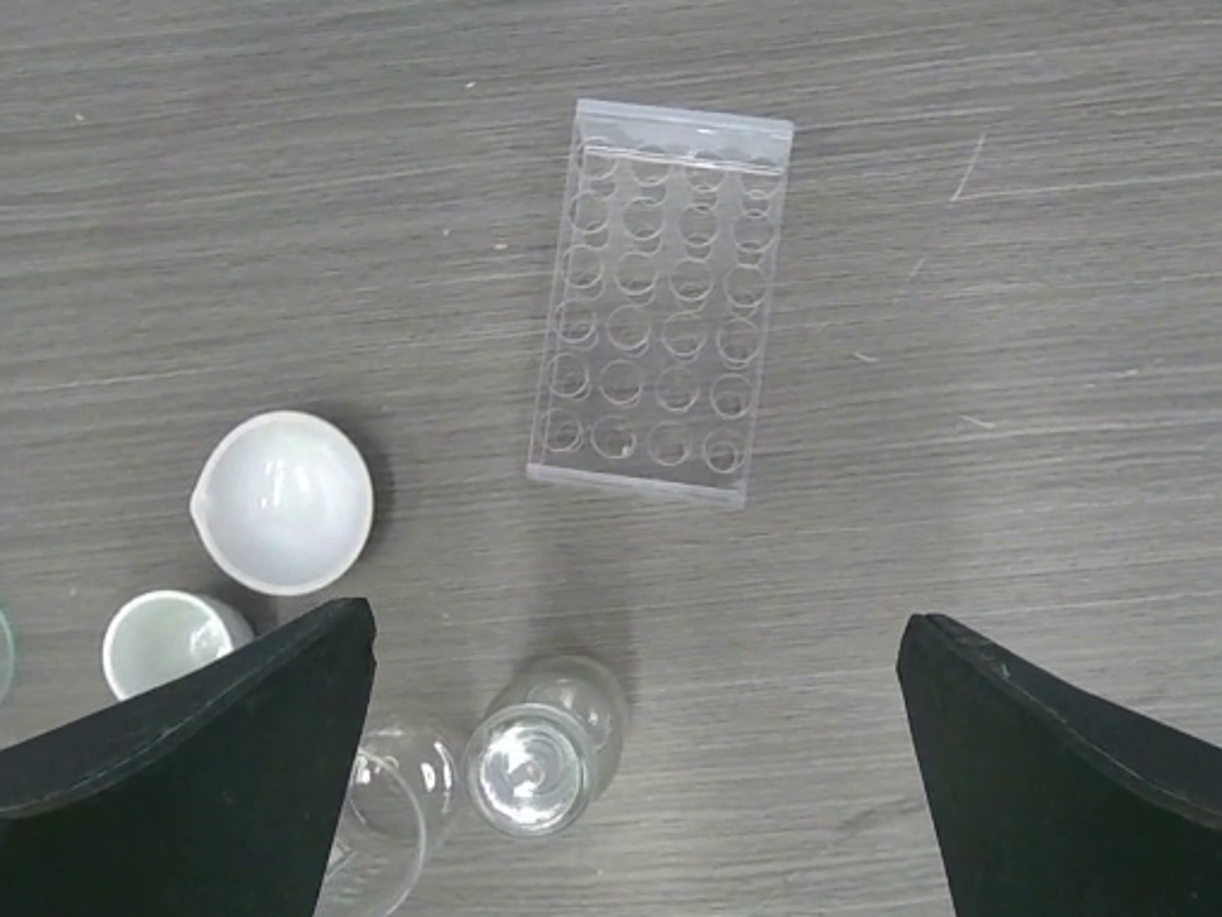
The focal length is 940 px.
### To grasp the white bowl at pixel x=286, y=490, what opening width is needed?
6.5 cm

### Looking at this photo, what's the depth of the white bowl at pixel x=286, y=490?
34.0 cm

